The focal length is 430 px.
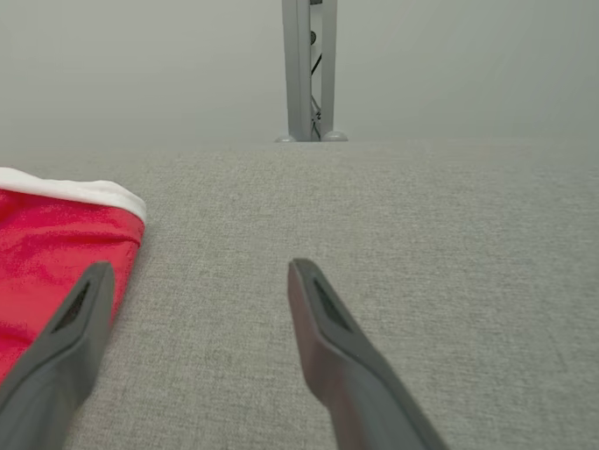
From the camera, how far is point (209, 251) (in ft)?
0.790

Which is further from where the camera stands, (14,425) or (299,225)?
(299,225)

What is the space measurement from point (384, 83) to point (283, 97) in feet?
0.447

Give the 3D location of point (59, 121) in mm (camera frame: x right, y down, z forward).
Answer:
(-399, -177, 662)

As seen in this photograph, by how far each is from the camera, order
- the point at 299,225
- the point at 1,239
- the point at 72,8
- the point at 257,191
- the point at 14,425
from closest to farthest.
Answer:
the point at 14,425 → the point at 1,239 → the point at 299,225 → the point at 257,191 → the point at 72,8

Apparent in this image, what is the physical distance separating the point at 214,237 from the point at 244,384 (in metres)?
0.101

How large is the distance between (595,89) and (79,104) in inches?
28.06

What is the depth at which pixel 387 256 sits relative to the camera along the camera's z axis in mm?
239

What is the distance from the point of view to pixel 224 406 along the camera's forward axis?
16.4cm

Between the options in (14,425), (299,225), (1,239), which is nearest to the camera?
(14,425)

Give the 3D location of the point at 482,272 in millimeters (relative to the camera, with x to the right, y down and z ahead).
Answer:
(85, 23, 230)

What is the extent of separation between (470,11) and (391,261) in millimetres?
463

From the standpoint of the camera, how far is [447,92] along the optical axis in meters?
0.635

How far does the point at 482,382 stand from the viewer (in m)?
0.179

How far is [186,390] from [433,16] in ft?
1.839

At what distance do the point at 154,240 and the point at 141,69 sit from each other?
464 mm

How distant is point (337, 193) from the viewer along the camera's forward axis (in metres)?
0.294

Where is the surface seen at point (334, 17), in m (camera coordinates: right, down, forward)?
(0.042, -0.267, 0.587)

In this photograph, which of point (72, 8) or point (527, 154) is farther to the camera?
point (72, 8)

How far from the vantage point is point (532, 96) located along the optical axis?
2.076 feet

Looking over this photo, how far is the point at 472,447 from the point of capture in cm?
15.9

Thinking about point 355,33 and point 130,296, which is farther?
point 355,33

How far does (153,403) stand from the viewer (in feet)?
0.537
